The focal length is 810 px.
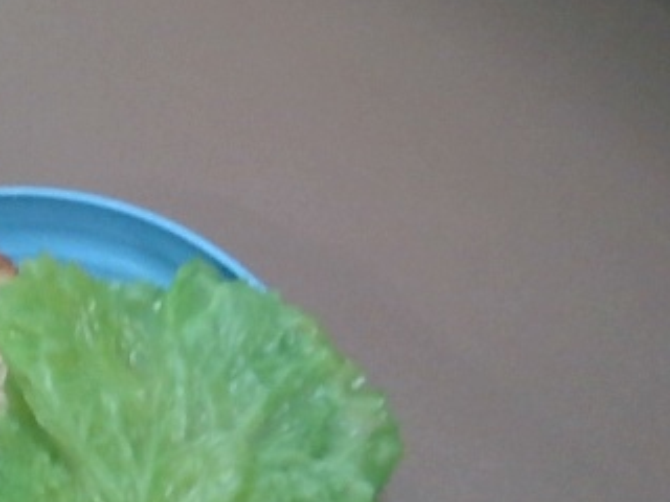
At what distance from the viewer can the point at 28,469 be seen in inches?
7.23

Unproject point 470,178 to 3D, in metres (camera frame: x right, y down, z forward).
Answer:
(0.048, -0.026, 0.311)

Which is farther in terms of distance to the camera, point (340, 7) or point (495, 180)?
point (340, 7)

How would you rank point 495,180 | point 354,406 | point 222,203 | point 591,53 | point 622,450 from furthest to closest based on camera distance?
point 591,53 → point 495,180 → point 222,203 → point 622,450 → point 354,406

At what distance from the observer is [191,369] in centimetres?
20.5

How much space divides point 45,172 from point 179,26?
8.8 cm

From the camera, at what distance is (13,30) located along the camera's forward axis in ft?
1.022

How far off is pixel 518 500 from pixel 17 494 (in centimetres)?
14.7

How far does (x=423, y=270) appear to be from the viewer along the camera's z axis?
28.6cm

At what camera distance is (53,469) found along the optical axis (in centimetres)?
18.3

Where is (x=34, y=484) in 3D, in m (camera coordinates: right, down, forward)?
(-0.071, 0.055, 0.181)

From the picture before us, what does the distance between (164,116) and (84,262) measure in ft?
0.253

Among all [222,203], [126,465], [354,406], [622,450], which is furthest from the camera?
[222,203]

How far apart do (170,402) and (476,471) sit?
0.342 feet

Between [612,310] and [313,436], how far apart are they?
133 millimetres

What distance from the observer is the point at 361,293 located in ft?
0.909

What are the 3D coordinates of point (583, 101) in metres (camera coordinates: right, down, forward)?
(0.096, -0.059, 0.342)

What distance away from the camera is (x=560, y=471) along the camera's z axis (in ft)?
0.841

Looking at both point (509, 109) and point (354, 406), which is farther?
point (509, 109)

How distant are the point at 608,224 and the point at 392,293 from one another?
0.088 m

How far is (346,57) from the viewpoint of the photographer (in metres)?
0.333

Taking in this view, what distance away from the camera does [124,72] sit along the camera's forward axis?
31.0cm

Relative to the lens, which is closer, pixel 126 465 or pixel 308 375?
pixel 126 465
